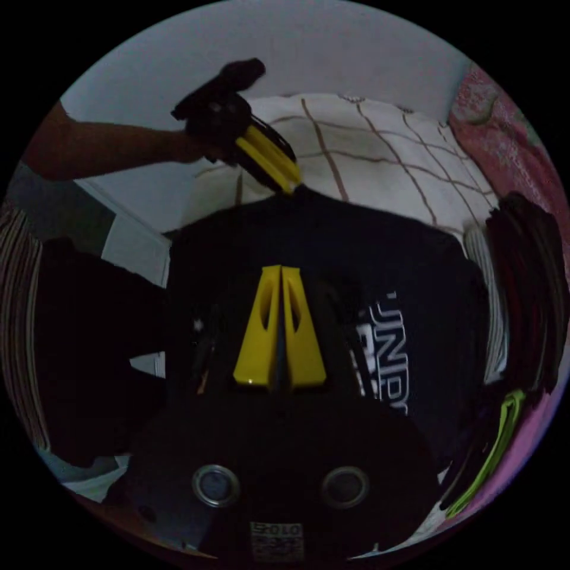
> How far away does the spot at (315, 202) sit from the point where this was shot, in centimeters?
around 31.0 cm
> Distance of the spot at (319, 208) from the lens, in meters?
around 0.306 m
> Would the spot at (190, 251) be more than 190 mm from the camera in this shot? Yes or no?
yes
